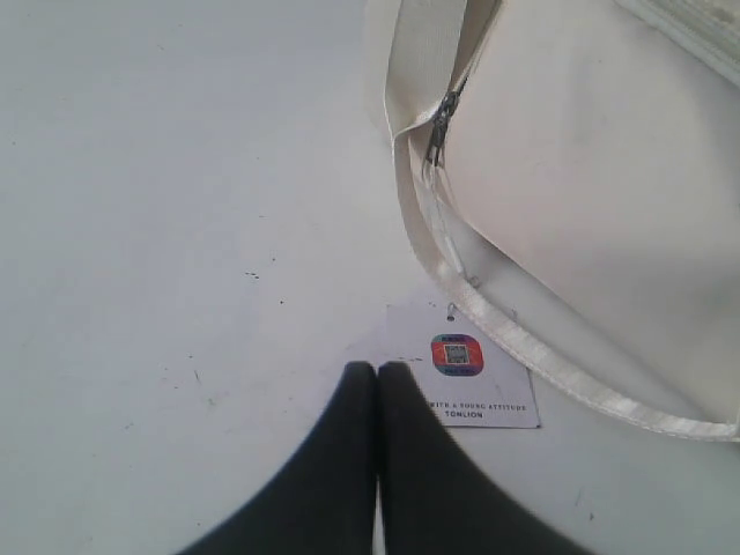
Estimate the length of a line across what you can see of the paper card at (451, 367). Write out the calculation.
Physical size: about 9.0 cm
Edges: (386, 311), (522, 428)
Size in the image = sqrt((522 - 386)^2 + (428 - 311)^2) = 179 px
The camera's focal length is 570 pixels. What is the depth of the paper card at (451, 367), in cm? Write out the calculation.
Distance from the camera = focal length * physical size / size in the image = 570 * 9.0 / 179 = 28.7 cm
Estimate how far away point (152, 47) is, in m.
0.54
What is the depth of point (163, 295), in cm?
31.9
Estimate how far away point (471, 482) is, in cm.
7.4
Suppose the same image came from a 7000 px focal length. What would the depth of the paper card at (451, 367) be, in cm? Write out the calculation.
Distance from the camera = focal length * physical size / size in the image = 7000 * 9.0 / 179 = 352.0 cm
